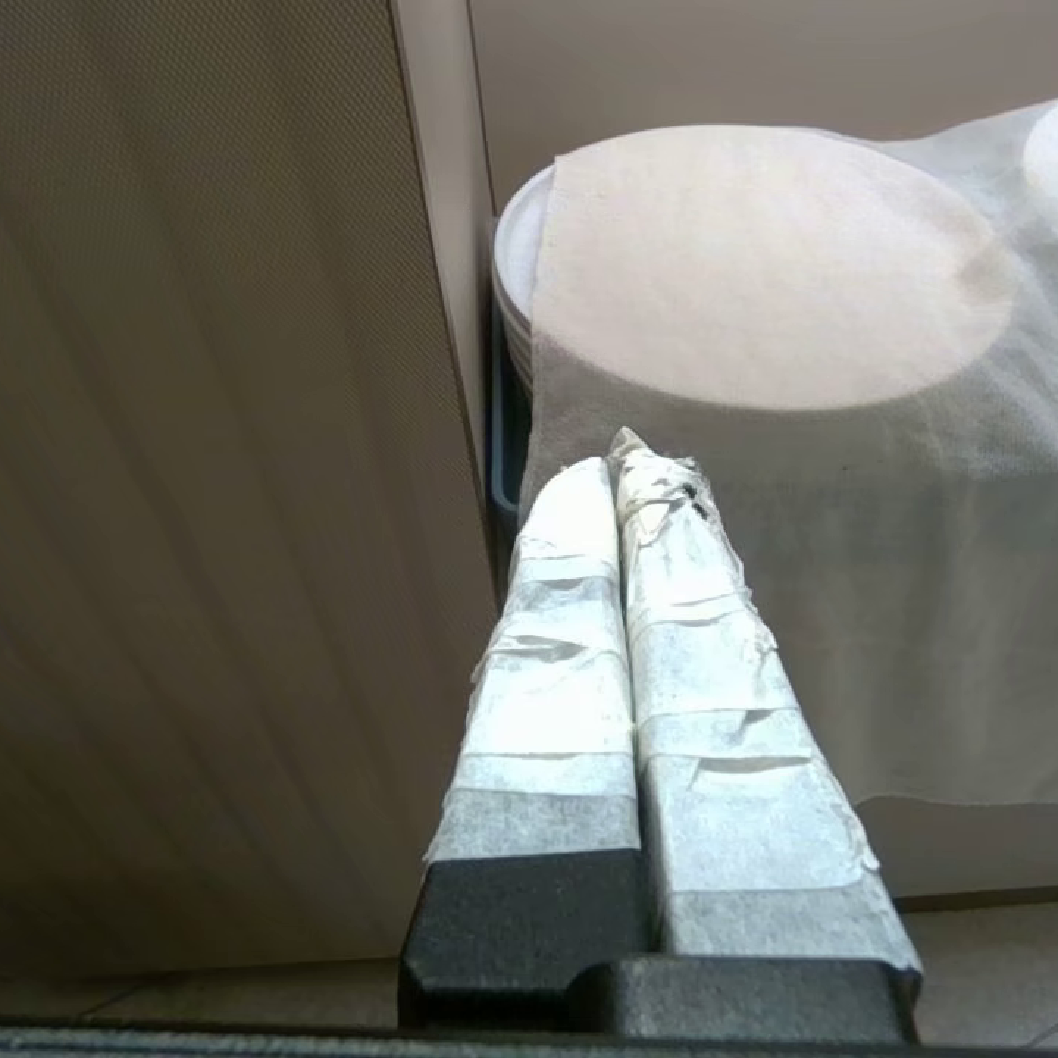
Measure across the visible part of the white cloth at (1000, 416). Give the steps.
Actual size ≈ 38.8 cm
Edge pixels: (1000, 116), (1000, 803)
Size in the image = 803 - 116 = 687 px
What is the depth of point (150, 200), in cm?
26.4
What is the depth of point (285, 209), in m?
0.27
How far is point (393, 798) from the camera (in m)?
0.51
